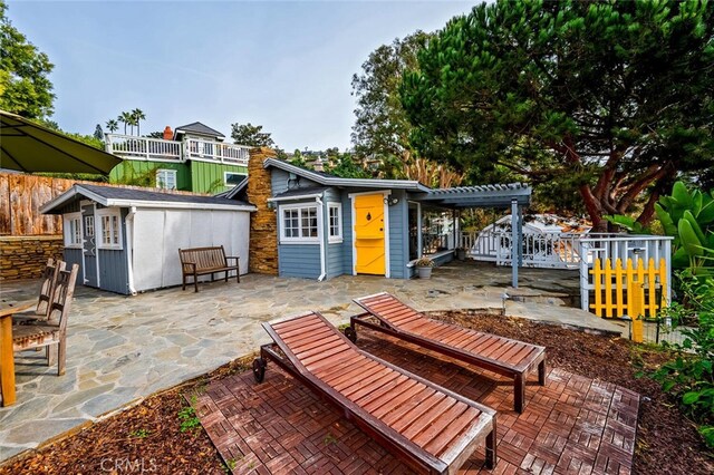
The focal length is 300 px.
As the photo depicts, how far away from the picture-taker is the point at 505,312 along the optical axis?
4949 millimetres

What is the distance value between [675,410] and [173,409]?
4.10m

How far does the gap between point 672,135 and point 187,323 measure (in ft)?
34.1

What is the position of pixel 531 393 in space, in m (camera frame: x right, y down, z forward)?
(1.56, 1.39, 2.67)

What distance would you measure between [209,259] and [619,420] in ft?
28.1

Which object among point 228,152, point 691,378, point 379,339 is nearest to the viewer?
point 691,378

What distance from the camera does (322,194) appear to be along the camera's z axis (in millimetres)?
8195

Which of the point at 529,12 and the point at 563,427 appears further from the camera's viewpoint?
the point at 529,12

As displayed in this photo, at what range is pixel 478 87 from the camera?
282 inches

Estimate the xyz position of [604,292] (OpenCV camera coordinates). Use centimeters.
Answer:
(458, 102, 555)

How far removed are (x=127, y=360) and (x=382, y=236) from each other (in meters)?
6.13

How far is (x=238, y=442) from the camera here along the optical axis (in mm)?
2092

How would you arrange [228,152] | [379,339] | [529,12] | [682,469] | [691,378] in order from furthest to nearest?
[228,152]
[529,12]
[379,339]
[691,378]
[682,469]

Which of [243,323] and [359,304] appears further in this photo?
[243,323]

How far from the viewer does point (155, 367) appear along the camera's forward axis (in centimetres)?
325

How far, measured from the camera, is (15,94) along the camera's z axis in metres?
15.9

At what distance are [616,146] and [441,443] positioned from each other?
30.8 feet

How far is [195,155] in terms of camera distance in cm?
1661

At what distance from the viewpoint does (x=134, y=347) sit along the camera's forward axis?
3803mm

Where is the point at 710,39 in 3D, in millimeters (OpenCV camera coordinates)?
(7260, -4071, 6156)

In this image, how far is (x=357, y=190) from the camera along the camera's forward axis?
873 centimetres

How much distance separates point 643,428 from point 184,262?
832 cm

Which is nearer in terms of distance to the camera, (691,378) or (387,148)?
(691,378)
